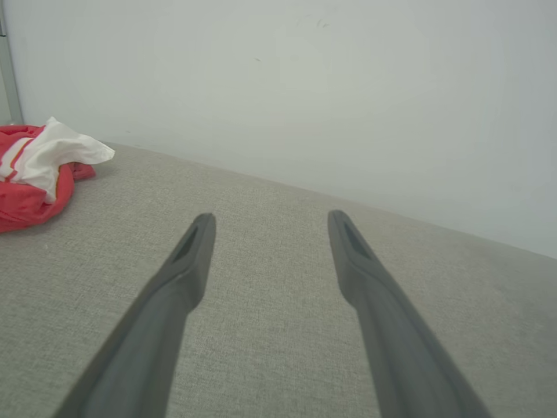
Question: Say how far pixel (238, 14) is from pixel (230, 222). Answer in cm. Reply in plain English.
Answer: As the crow flies, pixel (238, 14) to pixel (230, 222) is 43.3 centimeters.

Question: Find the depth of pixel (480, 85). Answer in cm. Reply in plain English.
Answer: Seen from the camera, pixel (480, 85) lies at a depth of 54.7 centimeters.

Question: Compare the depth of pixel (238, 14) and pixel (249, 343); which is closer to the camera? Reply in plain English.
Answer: When pixel (238, 14) and pixel (249, 343) are compared by distance to the camera, the closer is pixel (249, 343).

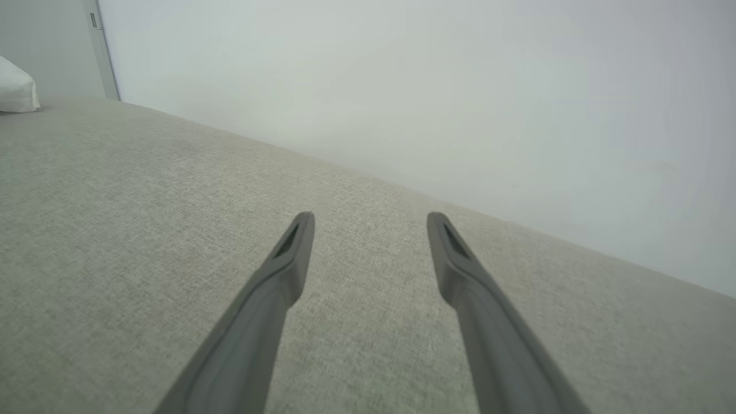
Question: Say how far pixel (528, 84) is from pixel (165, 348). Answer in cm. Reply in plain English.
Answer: As the crow flies, pixel (528, 84) to pixel (165, 348) is 46.9 centimeters.

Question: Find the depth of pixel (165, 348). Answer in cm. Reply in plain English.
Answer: Seen from the camera, pixel (165, 348) lies at a depth of 11.4 centimeters.

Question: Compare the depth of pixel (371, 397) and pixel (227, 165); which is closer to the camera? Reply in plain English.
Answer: When pixel (371, 397) and pixel (227, 165) are compared by distance to the camera, the closer is pixel (371, 397).

